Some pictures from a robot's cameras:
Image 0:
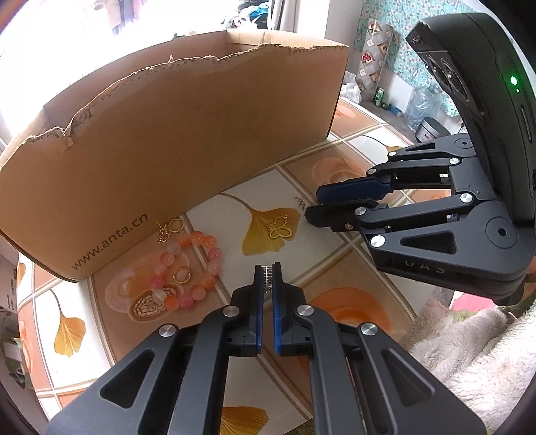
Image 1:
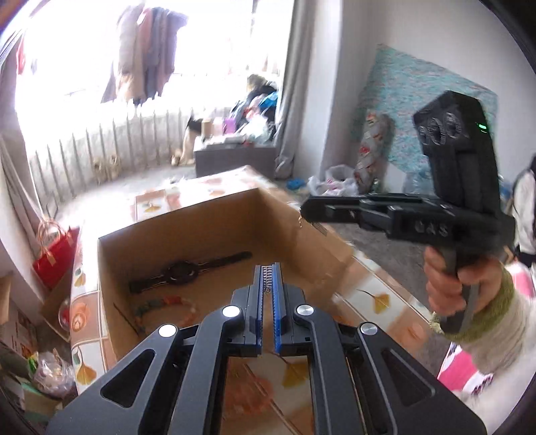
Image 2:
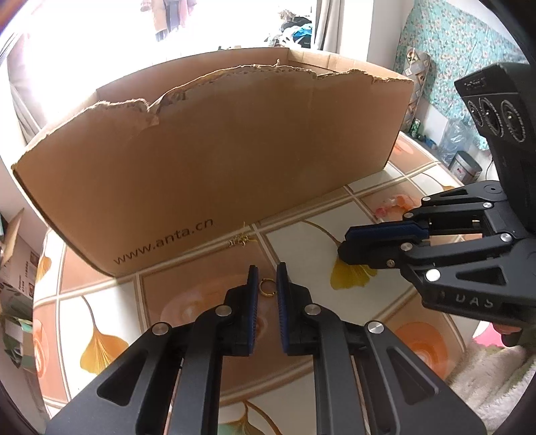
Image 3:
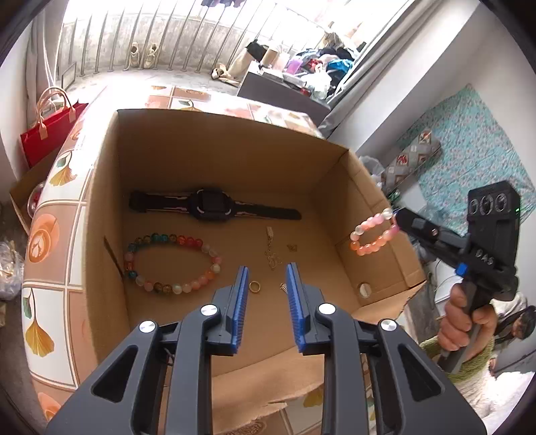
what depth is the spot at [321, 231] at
~12.4 in
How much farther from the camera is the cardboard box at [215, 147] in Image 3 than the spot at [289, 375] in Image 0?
4.0 in
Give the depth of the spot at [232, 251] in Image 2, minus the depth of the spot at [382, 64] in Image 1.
-42.9 in
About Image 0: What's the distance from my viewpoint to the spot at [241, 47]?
~8.4 in
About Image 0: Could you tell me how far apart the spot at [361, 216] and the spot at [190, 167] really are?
~4.3 in
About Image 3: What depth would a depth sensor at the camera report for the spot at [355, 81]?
~45.2 in
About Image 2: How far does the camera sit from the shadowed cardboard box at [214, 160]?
~3.9 in
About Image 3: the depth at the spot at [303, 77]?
~43.5 in
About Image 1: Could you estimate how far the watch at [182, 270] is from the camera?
~13.0 in
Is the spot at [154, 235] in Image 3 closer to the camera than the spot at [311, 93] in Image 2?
no
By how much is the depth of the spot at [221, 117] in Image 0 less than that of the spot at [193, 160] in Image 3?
3.4 in
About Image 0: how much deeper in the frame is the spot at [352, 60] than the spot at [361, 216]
~44.5 in
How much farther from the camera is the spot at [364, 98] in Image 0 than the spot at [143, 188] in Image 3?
46.1 in
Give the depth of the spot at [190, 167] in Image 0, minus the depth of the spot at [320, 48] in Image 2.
-38.1 in
